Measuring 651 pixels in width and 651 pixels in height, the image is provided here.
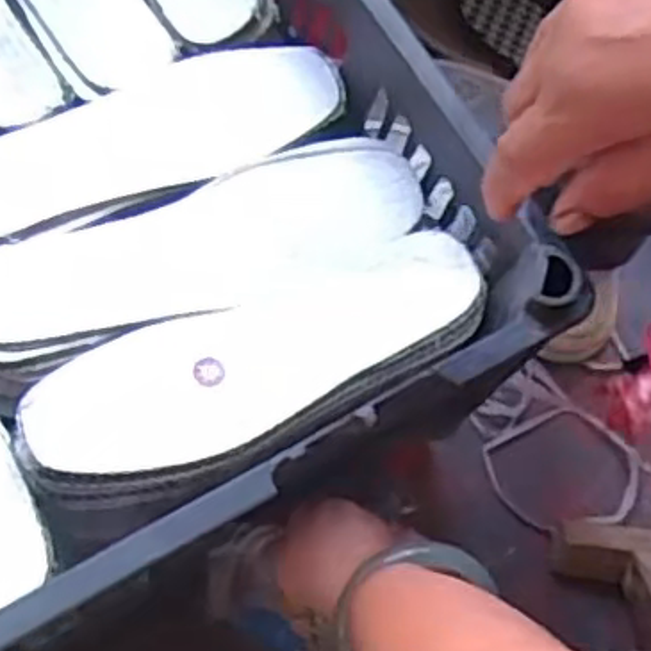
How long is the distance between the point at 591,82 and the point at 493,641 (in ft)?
0.622

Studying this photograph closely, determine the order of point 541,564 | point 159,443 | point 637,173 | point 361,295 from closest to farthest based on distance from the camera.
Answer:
point 637,173 → point 159,443 → point 361,295 → point 541,564

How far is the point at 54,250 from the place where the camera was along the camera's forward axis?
1.570ft

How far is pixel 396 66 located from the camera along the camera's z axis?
0.501 m

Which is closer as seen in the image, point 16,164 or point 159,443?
point 159,443

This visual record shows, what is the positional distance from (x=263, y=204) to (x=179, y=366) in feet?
0.327

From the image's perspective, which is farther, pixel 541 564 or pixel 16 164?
pixel 541 564

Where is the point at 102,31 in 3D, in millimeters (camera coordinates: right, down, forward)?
(-122, -161, 536)

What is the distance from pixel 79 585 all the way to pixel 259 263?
18.6cm

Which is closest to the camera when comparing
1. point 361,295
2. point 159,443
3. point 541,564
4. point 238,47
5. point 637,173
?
point 637,173

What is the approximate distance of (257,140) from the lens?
0.521 m

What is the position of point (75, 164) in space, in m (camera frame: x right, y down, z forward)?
(-0.130, -0.084, 0.510)

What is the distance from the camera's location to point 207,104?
52.8 centimetres

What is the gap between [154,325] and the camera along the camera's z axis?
1.521ft

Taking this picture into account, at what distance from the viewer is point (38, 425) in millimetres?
421

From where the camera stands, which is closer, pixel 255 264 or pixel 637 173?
pixel 637 173

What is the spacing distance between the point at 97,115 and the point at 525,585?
16.09 inches

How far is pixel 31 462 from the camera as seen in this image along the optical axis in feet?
1.371

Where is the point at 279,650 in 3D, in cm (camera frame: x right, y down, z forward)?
(-3.0, 20.8, 63.9)

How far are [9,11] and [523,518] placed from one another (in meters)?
0.460

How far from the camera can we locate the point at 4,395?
47.3 cm

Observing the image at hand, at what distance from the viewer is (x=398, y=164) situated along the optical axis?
0.510 m

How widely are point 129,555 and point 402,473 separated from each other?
0.989 ft
